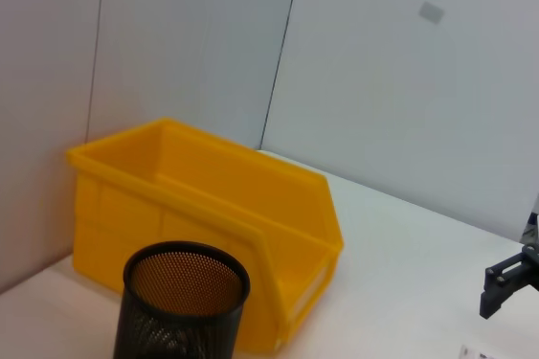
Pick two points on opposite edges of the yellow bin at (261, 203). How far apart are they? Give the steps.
Actual size: about 23.7 cm
Opposite edges: (76, 187), (329, 280)
Size in the image = sqrt((329 - 76)^2 + (280 - 187)^2) = 270 px
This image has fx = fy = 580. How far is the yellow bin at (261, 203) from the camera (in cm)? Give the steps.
Depth = focal length * actual size / size in the image = 580 * 23.7 / 270 = 50.9 cm
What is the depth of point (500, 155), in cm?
79.5
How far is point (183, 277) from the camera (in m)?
0.423
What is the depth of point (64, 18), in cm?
45.3
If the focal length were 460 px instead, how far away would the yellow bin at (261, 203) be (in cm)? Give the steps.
Depth = focal length * actual size / size in the image = 460 * 23.7 / 270 = 40.4 cm
